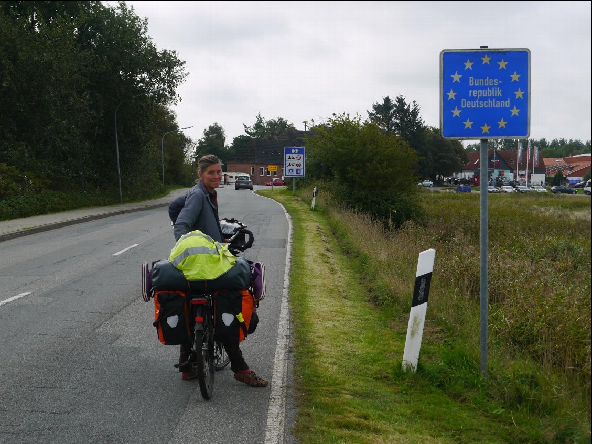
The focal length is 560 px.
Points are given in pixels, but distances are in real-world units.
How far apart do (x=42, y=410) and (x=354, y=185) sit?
23327 millimetres

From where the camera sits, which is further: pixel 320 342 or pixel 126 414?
pixel 320 342

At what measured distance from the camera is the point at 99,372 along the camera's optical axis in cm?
481

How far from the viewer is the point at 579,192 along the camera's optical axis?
2.71 m

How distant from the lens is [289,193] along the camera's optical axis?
4756cm

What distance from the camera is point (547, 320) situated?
5.38 m

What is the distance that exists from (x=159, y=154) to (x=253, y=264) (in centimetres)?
4953

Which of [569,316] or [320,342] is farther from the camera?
[320,342]

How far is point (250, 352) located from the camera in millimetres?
5711

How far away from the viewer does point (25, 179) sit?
3376 mm

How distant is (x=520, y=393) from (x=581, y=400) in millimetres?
458

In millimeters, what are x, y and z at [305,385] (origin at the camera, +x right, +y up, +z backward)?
(81, -1401, -4816)

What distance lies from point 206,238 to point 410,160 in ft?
74.1

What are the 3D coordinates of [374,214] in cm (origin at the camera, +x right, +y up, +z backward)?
(351, 35, -2499)

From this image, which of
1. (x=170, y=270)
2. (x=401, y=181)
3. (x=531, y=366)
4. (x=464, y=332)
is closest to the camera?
(x=170, y=270)

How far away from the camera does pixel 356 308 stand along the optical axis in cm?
800

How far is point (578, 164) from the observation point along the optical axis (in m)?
2.52

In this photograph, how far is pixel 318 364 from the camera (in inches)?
211

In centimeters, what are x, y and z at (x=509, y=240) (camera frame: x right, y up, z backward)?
(451, -40, -1184)

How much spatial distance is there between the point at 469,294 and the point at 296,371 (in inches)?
131

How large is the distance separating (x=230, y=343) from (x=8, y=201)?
74.5 inches

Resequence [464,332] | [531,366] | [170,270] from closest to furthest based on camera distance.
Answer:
[170,270] < [531,366] < [464,332]

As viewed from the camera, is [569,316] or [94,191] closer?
[569,316]
